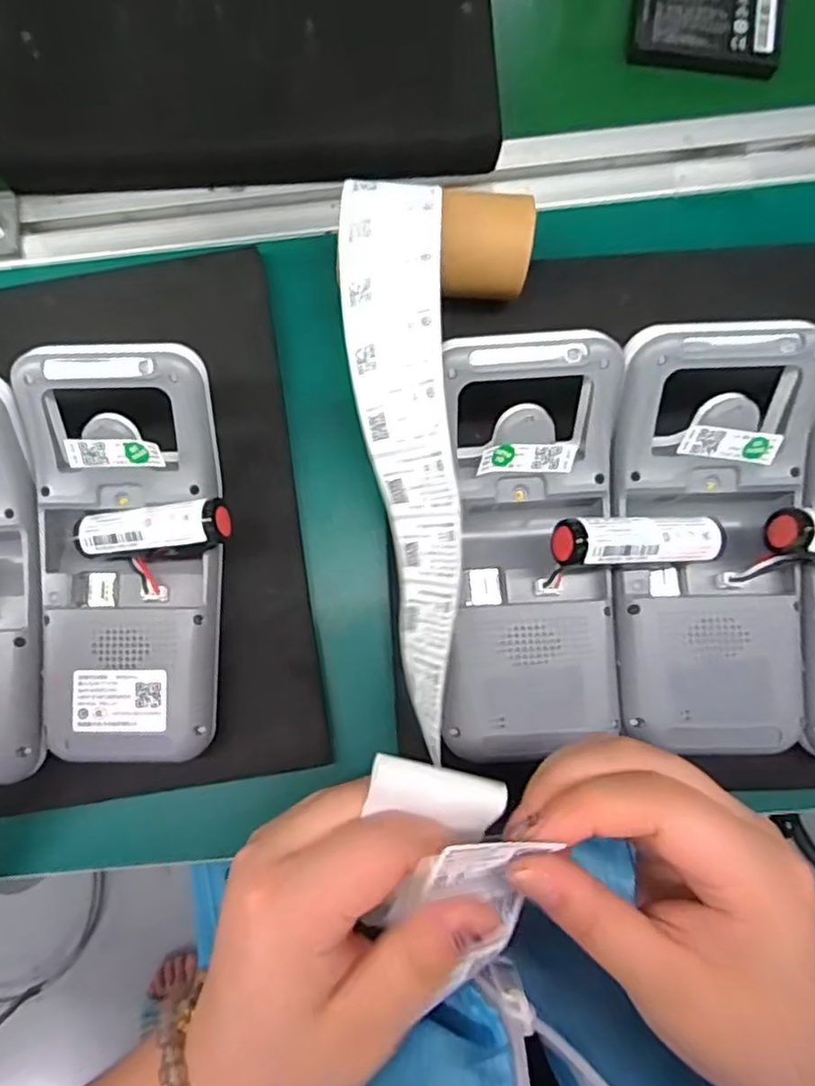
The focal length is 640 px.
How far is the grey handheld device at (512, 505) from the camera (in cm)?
26.1
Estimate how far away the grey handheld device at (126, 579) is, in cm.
26.8
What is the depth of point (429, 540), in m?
0.222
